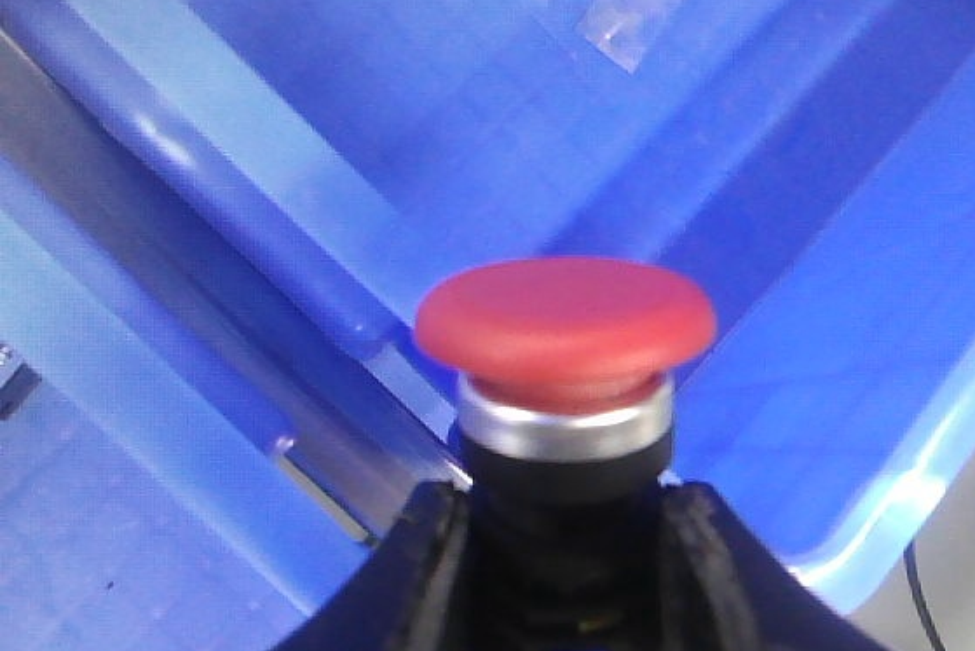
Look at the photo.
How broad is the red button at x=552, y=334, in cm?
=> Approximately 4 cm.
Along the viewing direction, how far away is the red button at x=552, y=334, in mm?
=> Its depth is about 92 mm.
